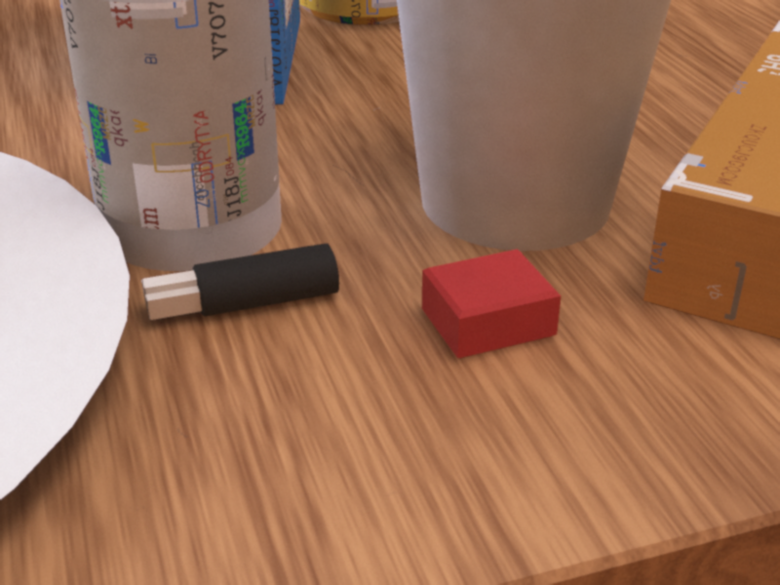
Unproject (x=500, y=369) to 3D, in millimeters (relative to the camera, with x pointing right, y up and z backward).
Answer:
(30, -21, -300)

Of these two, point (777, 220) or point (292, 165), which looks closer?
point (777, 220)

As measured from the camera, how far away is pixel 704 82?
0.46 m

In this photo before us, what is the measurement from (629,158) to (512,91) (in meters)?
0.11

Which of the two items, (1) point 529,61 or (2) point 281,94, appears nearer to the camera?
(1) point 529,61

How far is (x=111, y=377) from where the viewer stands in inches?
11.66

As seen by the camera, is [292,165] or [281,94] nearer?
[292,165]

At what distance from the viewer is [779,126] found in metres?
0.34

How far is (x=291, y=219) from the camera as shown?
36.7 cm

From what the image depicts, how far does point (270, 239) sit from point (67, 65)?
0.583ft

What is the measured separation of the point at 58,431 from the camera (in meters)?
0.26

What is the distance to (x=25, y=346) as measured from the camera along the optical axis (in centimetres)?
28.8

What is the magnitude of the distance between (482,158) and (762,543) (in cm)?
13.7

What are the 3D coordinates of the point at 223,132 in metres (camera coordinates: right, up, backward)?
(-0.048, 0.047, -0.320)

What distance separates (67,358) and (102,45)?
0.09 m

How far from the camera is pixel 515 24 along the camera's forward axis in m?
0.30

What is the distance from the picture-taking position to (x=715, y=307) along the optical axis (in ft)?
1.04
